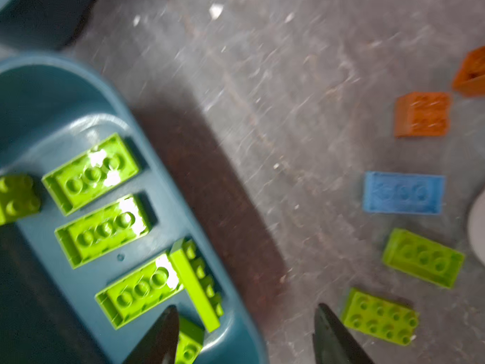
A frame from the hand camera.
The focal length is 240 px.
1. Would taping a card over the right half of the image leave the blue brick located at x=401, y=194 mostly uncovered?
no
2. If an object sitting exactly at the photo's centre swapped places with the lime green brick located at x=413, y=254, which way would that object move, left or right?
right
